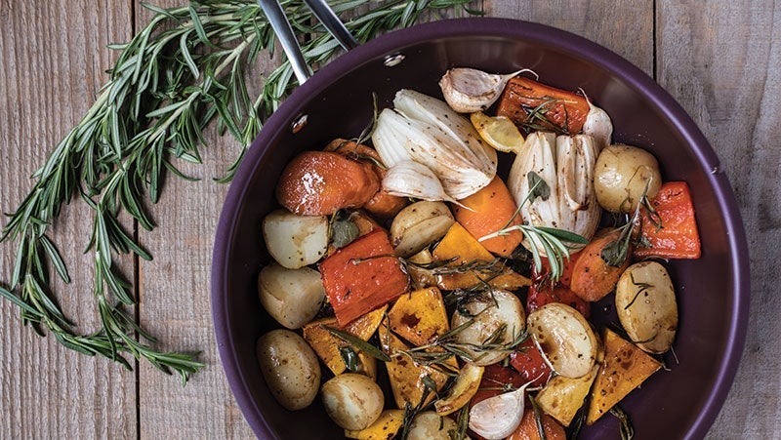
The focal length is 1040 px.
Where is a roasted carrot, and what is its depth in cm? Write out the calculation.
Position in the image: (325, 183)
Endpoints: (276, 186), (379, 180)
Apparent span = sqrt((379 - 276)^2 + (186 - 180)^2) = 103 px
Actual span ≈ 5.2 cm
Distance from the camera = focal length * actual span / apparent span = 1040 * 5.2 / 103 = 52.5 cm
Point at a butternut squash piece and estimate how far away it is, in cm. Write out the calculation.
Position in the image: (472, 257)
Endpoints: (437, 245), (528, 285)
Apparent span = sqrt((528 - 437)^2 + (285 - 245)^2) = 99 px
Actual span ≈ 5.1 cm
Distance from the camera = focal length * actual span / apparent span = 1040 * 5.1 / 99 = 53.6 cm
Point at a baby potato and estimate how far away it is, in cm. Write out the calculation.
Position in the image: (647, 306)
Endpoints: (638, 262), (656, 352)
Apparent span = sqrt((656 - 638)^2 + (352 - 262)^2) = 92 px
Actual span ≈ 4.6 cm
Distance from the camera = focal length * actual span / apparent span = 1040 * 4.6 / 92 = 52.0 cm
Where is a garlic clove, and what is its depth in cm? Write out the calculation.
Position in the image: (472, 88)
Endpoints: (442, 92), (529, 70)
Apparent span = sqrt((529 - 442)^2 + (92 - 70)^2) = 90 px
Actual span ≈ 4.5 cm
Distance from the camera = focal length * actual span / apparent span = 1040 * 4.5 / 90 = 52.0 cm
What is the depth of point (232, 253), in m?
0.504
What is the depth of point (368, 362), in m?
0.535
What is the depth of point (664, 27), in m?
0.556
